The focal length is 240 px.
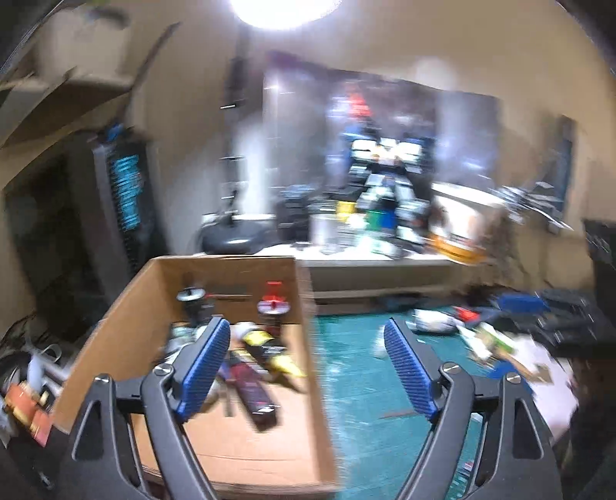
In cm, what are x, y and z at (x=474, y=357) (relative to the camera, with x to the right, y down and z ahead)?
(34.0, 20.1, 36.4)

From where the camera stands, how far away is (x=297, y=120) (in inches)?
16.03

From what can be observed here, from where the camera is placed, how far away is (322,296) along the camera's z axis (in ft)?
1.754

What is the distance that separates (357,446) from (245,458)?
0.491 ft

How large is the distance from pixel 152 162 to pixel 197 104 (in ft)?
0.566

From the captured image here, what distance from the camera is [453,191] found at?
0.374m

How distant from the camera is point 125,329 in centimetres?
25.5

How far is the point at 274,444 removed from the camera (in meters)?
0.243

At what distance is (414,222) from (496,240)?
24.3 cm

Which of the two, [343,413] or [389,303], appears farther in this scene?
[389,303]

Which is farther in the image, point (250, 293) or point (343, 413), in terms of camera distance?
point (250, 293)

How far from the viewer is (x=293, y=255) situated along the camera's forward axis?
1.309 ft

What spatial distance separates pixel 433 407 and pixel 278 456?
27.6 cm

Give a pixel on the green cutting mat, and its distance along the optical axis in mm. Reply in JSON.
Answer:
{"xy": [362, 389], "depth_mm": 333}

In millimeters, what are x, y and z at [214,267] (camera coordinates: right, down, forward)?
(-162, 16, 394)

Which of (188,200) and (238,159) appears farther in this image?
(188,200)

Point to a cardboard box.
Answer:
(305, 347)

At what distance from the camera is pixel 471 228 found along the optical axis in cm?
38.0

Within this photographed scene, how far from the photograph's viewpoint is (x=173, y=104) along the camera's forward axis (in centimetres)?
40.4
